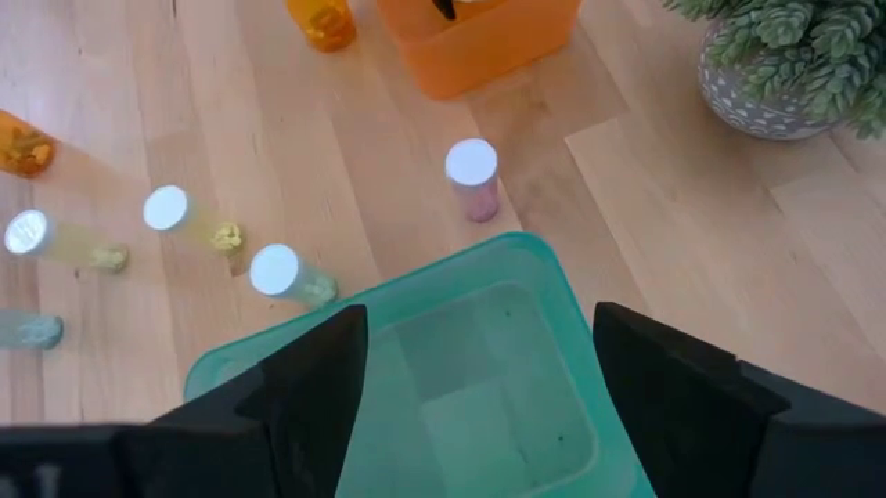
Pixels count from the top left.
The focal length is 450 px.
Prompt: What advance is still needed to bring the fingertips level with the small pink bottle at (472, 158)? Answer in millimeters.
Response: I'd say 134 mm.

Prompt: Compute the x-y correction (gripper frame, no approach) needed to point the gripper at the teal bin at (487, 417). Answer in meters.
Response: It's 0.015 m to the right and 0.120 m down.

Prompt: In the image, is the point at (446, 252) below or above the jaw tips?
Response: The point at (446, 252) appears above the jaw tips in the image.

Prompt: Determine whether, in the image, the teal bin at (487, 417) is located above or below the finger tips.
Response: The teal bin at (487, 417) appears below the finger tips in the image.

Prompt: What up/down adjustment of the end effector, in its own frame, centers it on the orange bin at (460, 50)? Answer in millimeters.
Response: Shift 73 mm up.

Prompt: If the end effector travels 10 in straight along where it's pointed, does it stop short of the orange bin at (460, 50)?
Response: no

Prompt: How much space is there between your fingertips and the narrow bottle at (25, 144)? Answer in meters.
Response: I estimate 0.401 m.

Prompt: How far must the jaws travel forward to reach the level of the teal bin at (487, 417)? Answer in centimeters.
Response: The teal bin at (487, 417) is 10.5 cm ahead.

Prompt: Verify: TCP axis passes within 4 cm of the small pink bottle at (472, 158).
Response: yes

